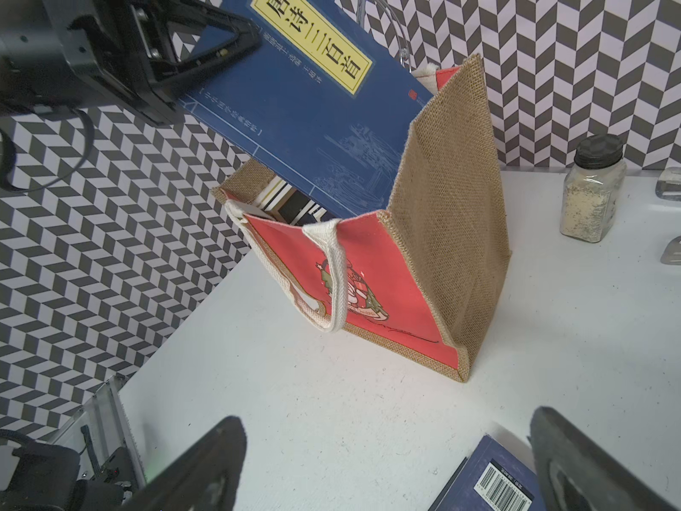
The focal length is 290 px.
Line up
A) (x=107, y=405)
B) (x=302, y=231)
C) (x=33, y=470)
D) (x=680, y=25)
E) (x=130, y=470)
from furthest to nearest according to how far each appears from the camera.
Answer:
(x=107, y=405) > (x=130, y=470) > (x=33, y=470) > (x=680, y=25) > (x=302, y=231)

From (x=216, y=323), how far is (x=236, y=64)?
478 millimetres

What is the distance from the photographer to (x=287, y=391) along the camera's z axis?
0.410 metres

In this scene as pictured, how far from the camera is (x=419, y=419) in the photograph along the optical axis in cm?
30.5

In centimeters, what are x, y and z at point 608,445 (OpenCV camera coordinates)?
(23.2, 15.3, 22.1)

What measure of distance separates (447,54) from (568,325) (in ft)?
1.420

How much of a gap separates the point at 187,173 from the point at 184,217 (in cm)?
8.9

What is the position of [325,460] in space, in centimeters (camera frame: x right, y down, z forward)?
(-1.6, 22.1, 32.5)

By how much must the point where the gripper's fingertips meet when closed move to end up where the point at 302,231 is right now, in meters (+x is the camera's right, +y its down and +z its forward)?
(-0.035, -0.070, 0.121)

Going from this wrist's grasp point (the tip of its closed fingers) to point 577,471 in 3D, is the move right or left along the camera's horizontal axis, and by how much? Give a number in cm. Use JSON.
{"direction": "right", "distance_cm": 4.6}

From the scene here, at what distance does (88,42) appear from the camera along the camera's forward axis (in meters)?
0.179

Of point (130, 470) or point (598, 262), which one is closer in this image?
point (598, 262)

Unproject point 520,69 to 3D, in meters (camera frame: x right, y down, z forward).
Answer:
(0.273, -0.262, 0.417)

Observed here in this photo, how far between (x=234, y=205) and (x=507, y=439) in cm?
33.6

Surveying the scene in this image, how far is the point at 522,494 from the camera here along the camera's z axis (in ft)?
0.689

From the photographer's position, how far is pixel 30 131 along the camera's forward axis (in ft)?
1.622

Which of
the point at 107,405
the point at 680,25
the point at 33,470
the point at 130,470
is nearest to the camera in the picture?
the point at 680,25

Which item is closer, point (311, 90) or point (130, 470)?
point (311, 90)

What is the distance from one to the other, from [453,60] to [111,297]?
0.759 m

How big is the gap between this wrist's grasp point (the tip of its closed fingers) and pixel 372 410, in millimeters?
274

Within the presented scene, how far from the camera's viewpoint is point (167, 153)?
0.618 metres

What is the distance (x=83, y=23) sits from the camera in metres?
0.179

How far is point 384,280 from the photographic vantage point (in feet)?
0.762

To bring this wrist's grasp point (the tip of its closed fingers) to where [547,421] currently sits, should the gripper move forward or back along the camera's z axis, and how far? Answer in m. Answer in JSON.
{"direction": "back", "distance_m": 0.019}

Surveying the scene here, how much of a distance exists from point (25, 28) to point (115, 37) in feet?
0.151

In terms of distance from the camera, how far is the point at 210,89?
22.0 centimetres
